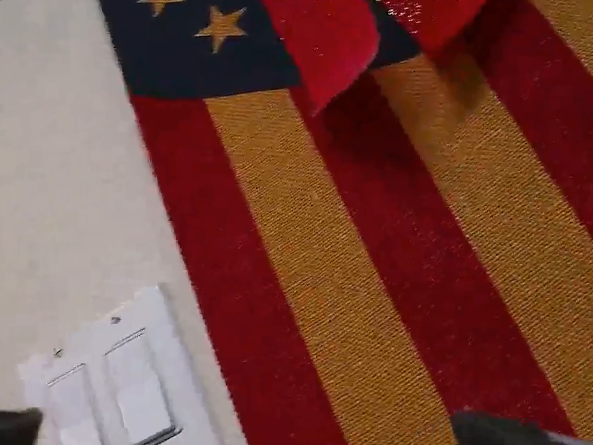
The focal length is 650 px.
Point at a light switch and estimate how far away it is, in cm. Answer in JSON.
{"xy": [135, 383], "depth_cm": 37.6}
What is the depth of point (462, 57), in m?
0.355
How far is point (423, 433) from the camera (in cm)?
30.5
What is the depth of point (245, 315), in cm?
35.2
